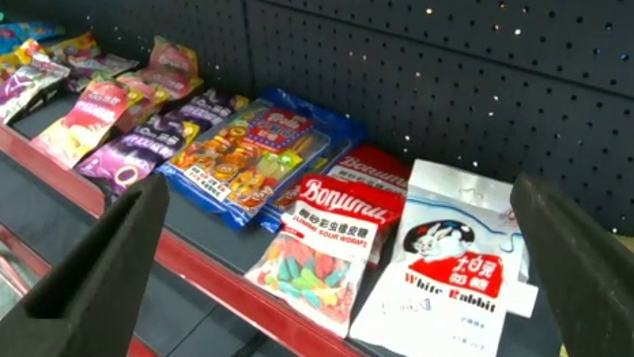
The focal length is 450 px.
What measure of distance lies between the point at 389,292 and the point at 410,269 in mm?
32

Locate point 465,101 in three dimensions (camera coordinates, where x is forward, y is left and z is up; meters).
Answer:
(0.555, -0.182, 0.092)

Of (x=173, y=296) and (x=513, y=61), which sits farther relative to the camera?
(x=173, y=296)

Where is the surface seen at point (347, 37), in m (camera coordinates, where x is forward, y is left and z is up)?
(0.600, -0.041, 0.184)

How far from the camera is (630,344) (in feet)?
0.25

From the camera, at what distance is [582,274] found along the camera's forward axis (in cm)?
9.2

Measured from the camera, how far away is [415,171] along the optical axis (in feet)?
1.71

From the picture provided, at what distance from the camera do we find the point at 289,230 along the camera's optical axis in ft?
1.65

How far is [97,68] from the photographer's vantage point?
0.84m

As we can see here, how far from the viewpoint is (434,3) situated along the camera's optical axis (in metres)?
0.51

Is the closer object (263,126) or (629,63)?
(629,63)

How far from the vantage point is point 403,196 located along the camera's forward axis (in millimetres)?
525

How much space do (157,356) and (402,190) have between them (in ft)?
1.96

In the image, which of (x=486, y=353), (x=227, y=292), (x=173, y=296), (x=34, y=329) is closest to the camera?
(x=34, y=329)

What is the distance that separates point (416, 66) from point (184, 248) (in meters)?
0.36

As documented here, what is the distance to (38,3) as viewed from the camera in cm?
102.8

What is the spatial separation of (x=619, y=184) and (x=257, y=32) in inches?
20.23

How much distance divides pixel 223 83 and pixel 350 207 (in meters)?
0.41

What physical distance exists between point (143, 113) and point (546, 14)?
567mm

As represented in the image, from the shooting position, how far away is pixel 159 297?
92.4cm

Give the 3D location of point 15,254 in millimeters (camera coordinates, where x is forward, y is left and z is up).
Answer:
(1048, 728, -183)

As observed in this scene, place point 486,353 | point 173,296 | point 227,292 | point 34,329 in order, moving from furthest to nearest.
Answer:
point 173,296 → point 227,292 → point 486,353 → point 34,329

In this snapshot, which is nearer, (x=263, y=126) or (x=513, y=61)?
(x=513, y=61)
